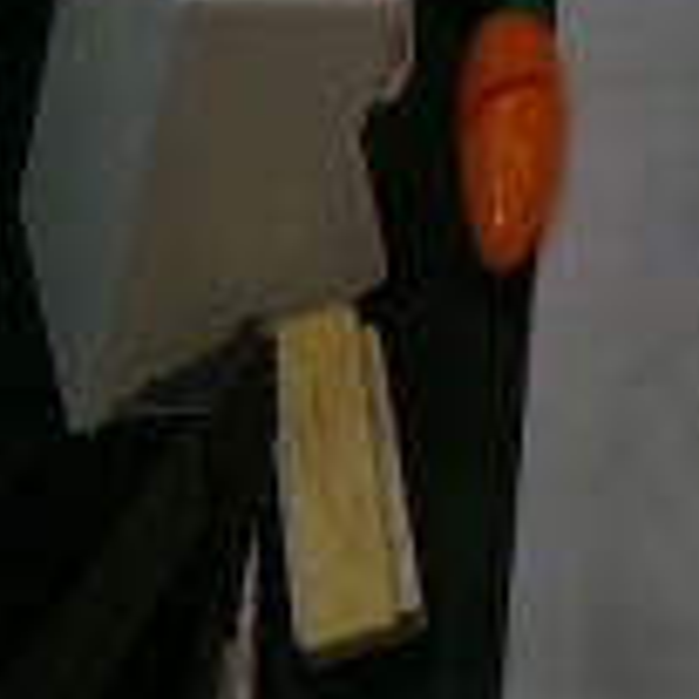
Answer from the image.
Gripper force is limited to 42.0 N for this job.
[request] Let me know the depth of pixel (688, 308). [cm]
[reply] About 33.4 cm
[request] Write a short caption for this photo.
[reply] A glossy orange object and a yellow block stand out in a dim scene.
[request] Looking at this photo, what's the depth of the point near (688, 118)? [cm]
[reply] About 35.7 cm
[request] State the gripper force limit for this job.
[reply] 42.0 N
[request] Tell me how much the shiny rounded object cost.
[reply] Can't tell from the photo.
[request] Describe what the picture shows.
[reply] A dim, blurry view shows a large grey-beige angular object at upper left, a yellow block with a pale side below it, a glossy orange rounded object at upper right, and a pale grey surface along the right edge.
